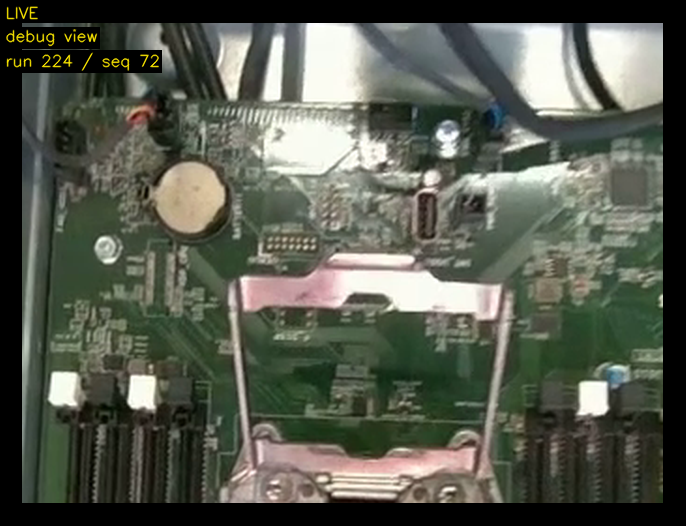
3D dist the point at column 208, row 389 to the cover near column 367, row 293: 5.1 centimeters
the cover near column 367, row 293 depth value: 20.4 centimeters
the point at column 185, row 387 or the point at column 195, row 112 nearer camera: the point at column 185, row 387
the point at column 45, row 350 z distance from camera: 20.8 centimeters
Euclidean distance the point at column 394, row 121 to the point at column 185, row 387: 9.4 centimeters
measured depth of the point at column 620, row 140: 21.3 centimeters
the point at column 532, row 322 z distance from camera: 20.4 centimeters
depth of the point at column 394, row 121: 21.6 centimeters
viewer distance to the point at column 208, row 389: 20.4 centimeters
